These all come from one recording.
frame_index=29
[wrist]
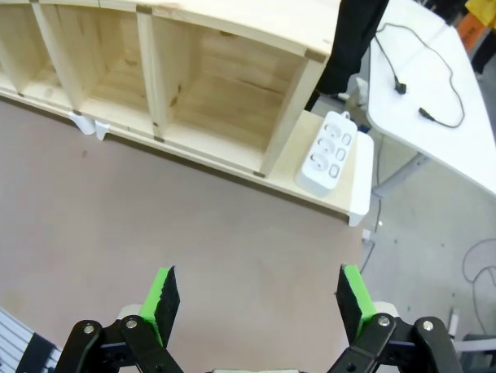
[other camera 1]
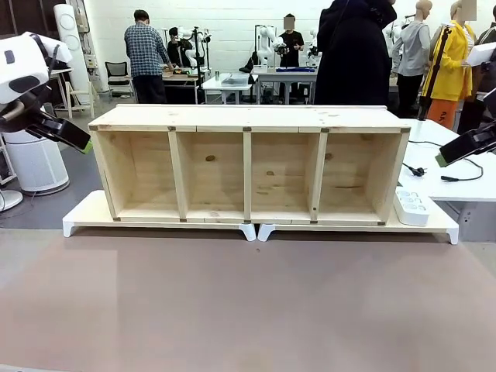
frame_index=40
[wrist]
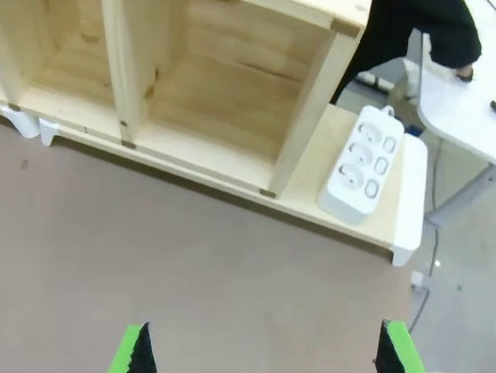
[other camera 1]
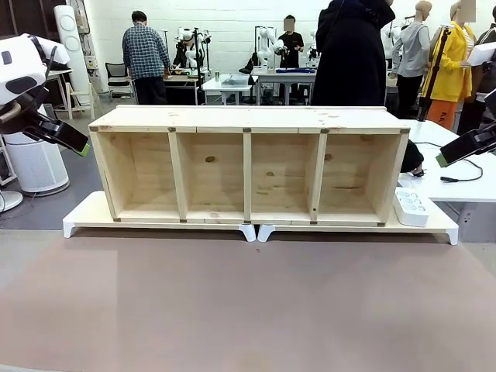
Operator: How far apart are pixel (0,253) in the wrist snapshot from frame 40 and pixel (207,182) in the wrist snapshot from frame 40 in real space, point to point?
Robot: Estimated: 29.8 centimetres.
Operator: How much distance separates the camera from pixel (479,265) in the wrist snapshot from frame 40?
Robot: Around 165.4 centimetres.
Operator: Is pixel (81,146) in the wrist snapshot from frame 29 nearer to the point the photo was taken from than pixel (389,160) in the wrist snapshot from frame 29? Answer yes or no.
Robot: Yes.
